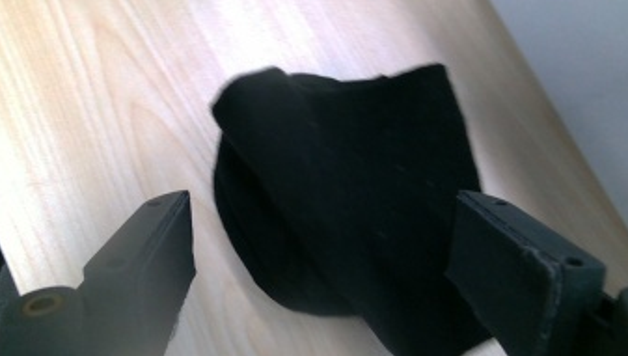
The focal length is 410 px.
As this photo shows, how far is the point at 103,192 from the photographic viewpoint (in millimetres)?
153

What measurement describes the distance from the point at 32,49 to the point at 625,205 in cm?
23.9

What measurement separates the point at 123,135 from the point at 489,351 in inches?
6.31

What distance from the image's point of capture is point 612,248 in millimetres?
156

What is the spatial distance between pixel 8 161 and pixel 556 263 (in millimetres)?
185

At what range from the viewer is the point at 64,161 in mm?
155

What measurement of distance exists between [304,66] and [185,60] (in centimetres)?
4.9

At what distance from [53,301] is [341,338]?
10.6cm

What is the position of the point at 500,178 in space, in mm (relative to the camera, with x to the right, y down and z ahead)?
(71, 0, 160)

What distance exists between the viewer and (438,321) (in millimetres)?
123

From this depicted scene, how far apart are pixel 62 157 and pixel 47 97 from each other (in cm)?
2.7

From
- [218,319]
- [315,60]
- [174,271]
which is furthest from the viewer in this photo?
[315,60]

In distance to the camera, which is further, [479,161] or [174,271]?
[479,161]

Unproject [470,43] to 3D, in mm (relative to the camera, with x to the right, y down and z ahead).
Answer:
(63, -54, 171)

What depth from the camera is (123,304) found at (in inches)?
2.49

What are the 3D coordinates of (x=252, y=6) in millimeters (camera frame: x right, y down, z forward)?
(-26, -72, 172)

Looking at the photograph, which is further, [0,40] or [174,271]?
[0,40]

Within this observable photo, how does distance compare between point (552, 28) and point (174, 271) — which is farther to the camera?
point (552, 28)

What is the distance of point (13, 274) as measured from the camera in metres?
0.14

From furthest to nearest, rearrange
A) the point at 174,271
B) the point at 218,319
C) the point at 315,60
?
the point at 315,60
the point at 218,319
the point at 174,271

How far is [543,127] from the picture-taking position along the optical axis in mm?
165

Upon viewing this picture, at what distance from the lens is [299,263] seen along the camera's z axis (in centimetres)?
13.3

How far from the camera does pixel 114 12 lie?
0.17 meters
